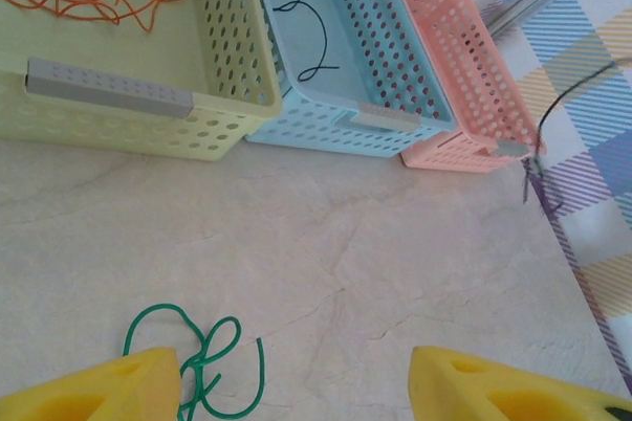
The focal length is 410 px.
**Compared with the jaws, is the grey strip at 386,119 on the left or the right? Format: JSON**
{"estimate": "right"}

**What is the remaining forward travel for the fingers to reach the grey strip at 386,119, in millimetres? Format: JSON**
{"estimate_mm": 271}

